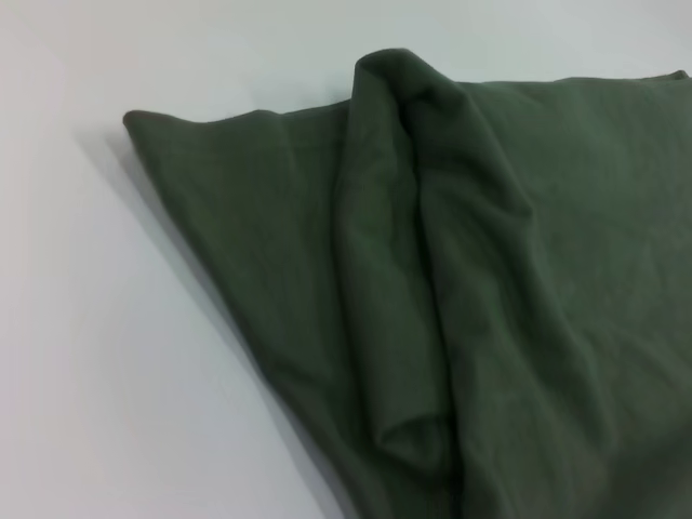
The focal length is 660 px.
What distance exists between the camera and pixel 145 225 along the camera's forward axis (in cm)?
22.2

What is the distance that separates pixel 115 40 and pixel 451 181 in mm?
148

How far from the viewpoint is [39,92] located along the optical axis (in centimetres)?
23.5

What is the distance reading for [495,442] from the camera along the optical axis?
223 mm

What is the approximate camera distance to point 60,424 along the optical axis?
178 millimetres

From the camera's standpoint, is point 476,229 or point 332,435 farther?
point 476,229

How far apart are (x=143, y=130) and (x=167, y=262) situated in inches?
2.05

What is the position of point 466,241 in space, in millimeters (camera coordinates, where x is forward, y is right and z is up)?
(256, 49, 9)

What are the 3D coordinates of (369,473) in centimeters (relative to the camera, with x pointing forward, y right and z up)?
(21.2, 1.0, -6.7)

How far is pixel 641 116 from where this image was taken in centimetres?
44.2

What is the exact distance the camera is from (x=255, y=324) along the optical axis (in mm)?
219

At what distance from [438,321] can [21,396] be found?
14.1 centimetres

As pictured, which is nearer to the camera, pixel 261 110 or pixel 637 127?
pixel 261 110

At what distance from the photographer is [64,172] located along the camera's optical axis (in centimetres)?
22.0

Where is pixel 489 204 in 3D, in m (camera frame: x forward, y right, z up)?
(0.258, 0.059, 0.023)

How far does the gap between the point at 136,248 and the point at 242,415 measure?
0.06 metres

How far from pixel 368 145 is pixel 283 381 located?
10.6 cm

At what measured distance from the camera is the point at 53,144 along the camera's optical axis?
22.5 cm

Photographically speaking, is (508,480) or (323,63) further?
(323,63)

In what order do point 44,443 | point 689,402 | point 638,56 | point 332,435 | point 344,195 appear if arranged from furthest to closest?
1. point 638,56
2. point 689,402
3. point 344,195
4. point 332,435
5. point 44,443

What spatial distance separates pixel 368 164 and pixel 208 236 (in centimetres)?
7.4

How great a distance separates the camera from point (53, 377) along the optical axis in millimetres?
183

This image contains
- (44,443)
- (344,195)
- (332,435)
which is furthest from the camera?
(344,195)
